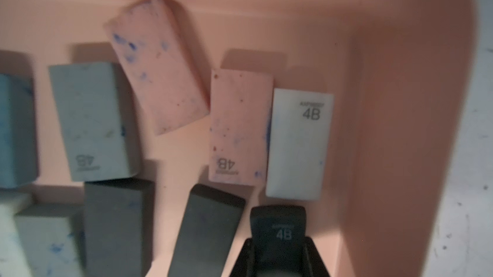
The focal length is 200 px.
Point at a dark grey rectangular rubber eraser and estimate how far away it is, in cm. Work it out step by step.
Position in the image: (213, 209)
Edges: (179, 230), (230, 246)
Size in pixels = √((230 - 179)² + (246 - 230)²) = 53 px
Actual size ≈ 2.4 cm
Distance from the camera = focal length × actual size / size in pixels = 200 × 2.4 / 53 = 9.1 cm
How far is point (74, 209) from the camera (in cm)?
9.3
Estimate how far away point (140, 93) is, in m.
0.08
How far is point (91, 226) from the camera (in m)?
0.09
